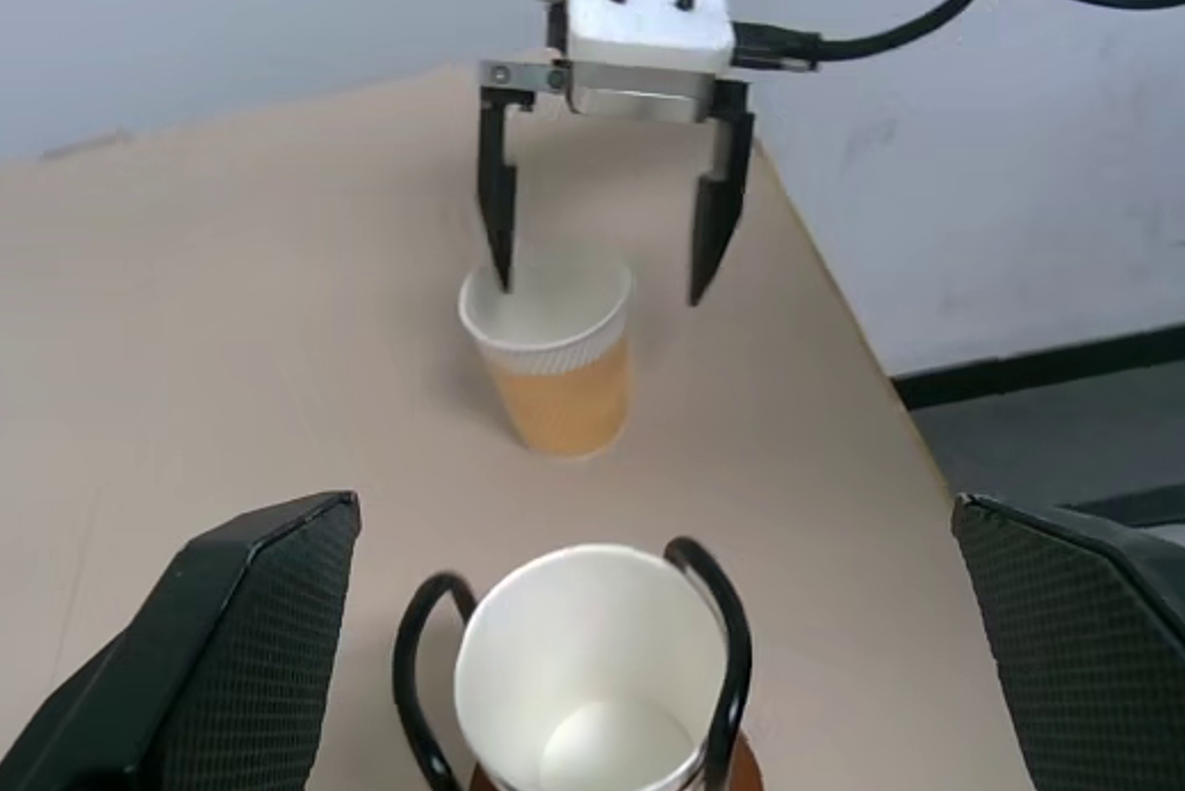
In reality, the paper cup at (548, 336) is six centimetres wide.
The physical length of the paper cup at (548, 336) comes to roughly nine centimetres.
